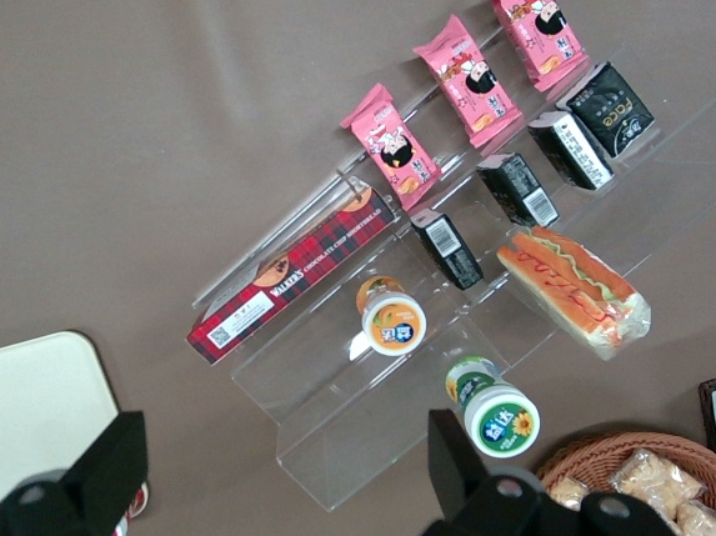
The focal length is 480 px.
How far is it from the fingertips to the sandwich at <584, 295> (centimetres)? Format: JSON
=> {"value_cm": 28.7}
